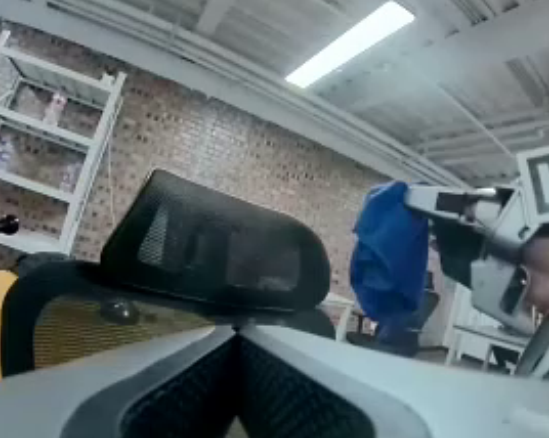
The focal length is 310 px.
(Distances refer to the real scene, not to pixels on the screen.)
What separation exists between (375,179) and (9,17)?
14.799ft

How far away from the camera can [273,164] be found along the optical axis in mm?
3272

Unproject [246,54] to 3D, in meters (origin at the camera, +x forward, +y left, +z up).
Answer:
(2.937, 0.255, 1.717)

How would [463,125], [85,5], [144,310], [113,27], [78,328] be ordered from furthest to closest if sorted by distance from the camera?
1. [463,125]
2. [113,27]
3. [85,5]
4. [144,310]
5. [78,328]

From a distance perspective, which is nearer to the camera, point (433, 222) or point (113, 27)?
point (433, 222)

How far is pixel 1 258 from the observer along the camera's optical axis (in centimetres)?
206.3

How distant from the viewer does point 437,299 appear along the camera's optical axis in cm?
277.5

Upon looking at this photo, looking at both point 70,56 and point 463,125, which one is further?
point 463,125

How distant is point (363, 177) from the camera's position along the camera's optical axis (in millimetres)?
3904

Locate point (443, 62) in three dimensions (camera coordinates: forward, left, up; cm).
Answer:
(211.2, -135.1, 116.0)

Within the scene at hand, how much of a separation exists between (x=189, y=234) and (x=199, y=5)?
275.0 centimetres

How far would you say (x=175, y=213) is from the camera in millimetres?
376

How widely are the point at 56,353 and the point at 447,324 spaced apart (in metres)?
5.842

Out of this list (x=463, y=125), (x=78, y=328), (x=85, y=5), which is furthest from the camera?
(x=463, y=125)

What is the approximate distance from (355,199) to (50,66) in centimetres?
347.4

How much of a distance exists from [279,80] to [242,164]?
0.917 meters

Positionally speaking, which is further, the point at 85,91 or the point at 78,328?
the point at 85,91

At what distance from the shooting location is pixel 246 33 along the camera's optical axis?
8.544ft

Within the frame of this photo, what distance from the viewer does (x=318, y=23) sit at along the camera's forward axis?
2283 mm

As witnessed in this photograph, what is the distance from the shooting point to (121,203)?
8.348 feet

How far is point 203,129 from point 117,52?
3.690 feet

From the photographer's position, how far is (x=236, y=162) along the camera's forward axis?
3065 millimetres

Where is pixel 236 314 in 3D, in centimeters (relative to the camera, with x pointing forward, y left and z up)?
(45.4, 5.3, -14.1)
